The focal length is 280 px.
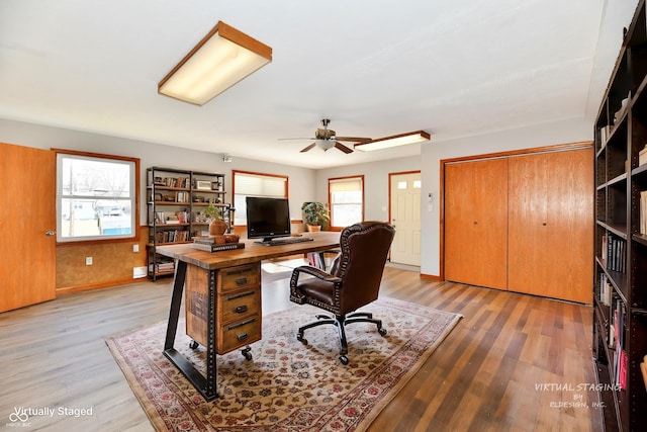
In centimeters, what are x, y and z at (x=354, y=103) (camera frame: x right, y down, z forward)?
(34, -122, 302)

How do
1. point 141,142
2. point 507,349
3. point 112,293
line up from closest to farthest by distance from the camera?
point 507,349 → point 112,293 → point 141,142

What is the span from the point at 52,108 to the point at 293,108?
2803mm

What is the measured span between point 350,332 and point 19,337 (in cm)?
306

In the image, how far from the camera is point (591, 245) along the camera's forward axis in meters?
3.42

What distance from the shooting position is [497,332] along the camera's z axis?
2729 mm

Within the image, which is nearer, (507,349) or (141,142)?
(507,349)

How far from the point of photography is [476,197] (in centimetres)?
430

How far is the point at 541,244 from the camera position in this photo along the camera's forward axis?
12.4 feet

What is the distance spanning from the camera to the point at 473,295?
3.89 metres

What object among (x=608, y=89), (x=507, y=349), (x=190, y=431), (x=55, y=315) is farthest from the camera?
(x=55, y=315)

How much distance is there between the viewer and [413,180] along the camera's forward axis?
5.93 meters

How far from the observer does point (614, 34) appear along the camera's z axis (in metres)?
1.75

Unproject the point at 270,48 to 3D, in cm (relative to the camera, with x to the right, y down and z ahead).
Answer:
(-36, -113, 187)

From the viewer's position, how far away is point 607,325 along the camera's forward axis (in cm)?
181

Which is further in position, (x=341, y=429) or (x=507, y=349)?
(x=507, y=349)

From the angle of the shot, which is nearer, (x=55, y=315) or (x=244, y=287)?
(x=244, y=287)

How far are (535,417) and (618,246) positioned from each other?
116 cm

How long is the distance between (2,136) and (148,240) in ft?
7.21

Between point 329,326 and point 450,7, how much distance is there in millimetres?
2762

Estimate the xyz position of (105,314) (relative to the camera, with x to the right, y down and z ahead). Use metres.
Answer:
(-2.49, 1.12, 3.18)

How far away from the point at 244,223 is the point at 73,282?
2.96 meters

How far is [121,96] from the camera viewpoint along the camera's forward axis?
9.37 ft
